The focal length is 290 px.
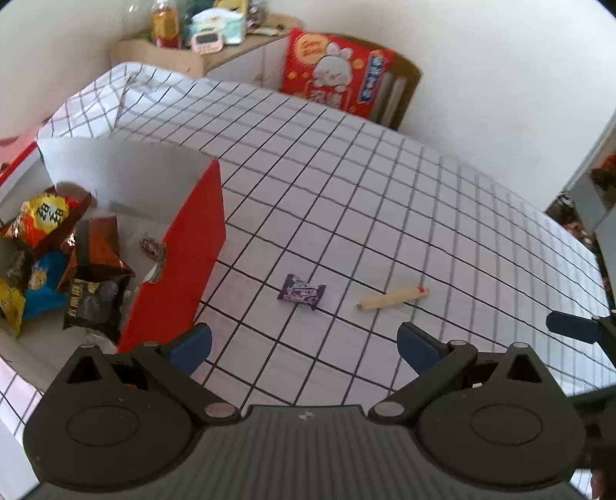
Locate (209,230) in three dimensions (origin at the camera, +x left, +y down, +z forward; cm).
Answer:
(8.5, -2.4, 24.4)

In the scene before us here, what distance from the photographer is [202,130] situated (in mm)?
408

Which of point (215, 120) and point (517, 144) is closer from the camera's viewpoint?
point (215, 120)

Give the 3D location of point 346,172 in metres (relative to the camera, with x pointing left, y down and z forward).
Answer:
(-0.057, -0.118, 0.389)

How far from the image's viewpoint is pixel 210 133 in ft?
1.329

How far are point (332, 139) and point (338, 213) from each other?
0.157 m

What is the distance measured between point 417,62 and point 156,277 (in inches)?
41.90

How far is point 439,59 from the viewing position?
0.752 m

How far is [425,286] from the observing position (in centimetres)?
30.4

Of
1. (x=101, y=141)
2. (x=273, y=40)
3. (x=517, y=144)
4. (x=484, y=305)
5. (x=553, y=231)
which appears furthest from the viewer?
(x=517, y=144)

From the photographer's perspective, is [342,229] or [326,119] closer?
[342,229]

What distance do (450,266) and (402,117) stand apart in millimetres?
803

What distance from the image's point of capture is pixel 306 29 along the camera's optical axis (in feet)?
2.725

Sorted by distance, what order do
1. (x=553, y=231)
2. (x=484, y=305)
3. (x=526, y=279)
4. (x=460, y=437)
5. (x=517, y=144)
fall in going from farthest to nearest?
(x=517, y=144) > (x=553, y=231) > (x=526, y=279) > (x=484, y=305) > (x=460, y=437)

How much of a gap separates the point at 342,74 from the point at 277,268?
2.682 feet

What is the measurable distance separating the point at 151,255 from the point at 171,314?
105mm

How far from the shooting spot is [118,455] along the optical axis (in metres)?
0.038

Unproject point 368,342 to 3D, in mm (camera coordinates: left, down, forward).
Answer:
(-59, 80, 262)

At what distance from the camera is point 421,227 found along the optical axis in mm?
352

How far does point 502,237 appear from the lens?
14.61 inches

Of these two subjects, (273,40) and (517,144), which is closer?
(273,40)

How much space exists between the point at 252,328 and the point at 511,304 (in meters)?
0.323

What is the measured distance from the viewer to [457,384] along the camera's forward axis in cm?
7.3
